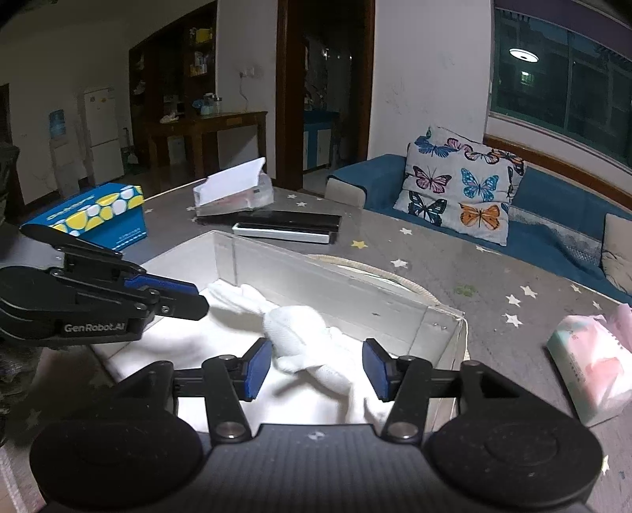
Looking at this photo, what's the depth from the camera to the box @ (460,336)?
about 0.7 ft
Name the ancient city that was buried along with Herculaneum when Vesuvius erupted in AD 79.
Pompeii was buried in that eruption.
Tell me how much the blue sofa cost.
Can't tell from the photo
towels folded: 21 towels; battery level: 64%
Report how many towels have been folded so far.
21 towels have been folded so far.
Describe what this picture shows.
A robot gripper is positioned over a clear bin holding white cloth on a table, with a second gripper at the left and a blue sofa in the room behind.
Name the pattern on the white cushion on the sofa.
Colourful butterflies
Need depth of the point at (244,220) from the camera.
about 1.5 ft
